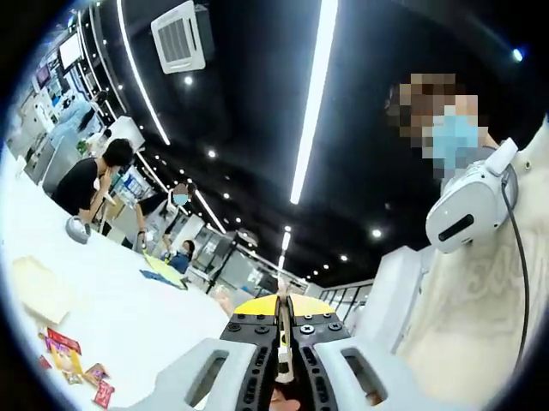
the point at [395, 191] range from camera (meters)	2.0
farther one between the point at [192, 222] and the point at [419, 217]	point at [192, 222]
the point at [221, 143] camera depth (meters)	3.0
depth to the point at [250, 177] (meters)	3.4
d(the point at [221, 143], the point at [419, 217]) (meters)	3.5
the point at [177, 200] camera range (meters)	1.5
